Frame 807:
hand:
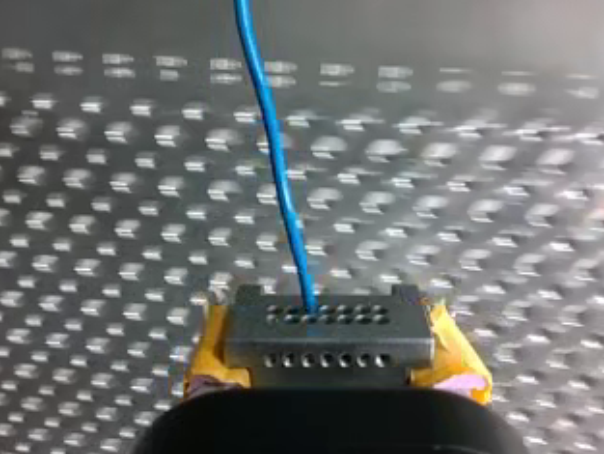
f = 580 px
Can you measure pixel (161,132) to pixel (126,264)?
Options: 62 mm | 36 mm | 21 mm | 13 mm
62 mm
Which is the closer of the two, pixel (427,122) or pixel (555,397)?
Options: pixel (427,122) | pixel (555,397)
pixel (427,122)
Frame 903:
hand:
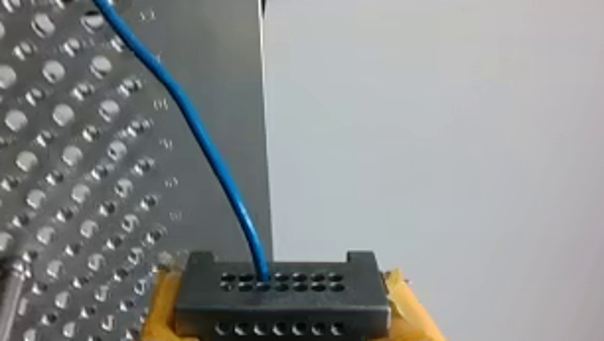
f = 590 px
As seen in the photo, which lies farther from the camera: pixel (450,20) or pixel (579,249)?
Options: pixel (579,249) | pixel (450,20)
pixel (579,249)
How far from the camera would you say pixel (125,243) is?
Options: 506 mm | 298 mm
298 mm
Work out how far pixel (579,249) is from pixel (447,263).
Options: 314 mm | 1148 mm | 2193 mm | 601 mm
314 mm
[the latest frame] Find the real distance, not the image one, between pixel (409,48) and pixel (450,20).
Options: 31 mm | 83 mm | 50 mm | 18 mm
83 mm
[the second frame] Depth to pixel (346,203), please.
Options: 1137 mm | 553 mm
1137 mm
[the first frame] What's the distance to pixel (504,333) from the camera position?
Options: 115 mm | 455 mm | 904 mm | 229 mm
229 mm
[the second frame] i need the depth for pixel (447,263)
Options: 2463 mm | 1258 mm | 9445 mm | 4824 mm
1258 mm
